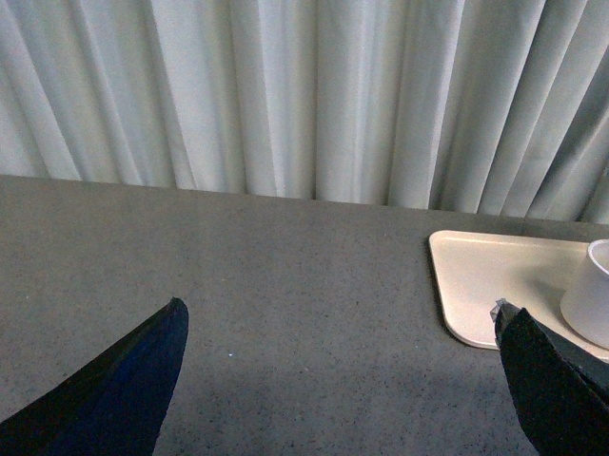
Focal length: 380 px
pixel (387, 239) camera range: 24 in.
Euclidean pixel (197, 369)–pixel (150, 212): 15 in.
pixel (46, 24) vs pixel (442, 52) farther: Pixel (46, 24).
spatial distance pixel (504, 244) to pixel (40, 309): 25 in.
